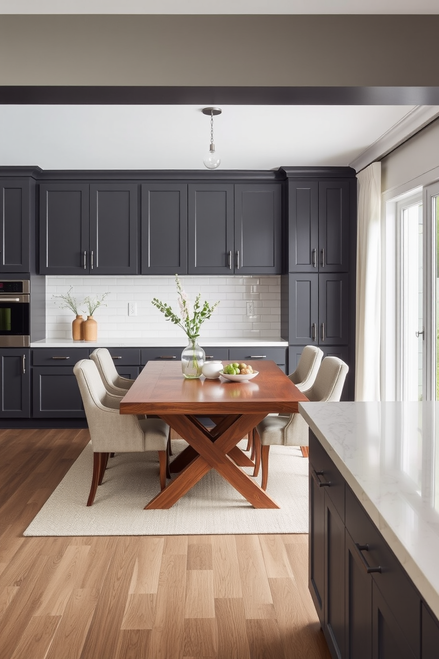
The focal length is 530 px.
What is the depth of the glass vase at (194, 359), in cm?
374.2
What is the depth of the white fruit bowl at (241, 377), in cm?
360.0
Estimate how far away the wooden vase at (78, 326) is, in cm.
561.7
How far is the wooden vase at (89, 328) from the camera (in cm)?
555.9
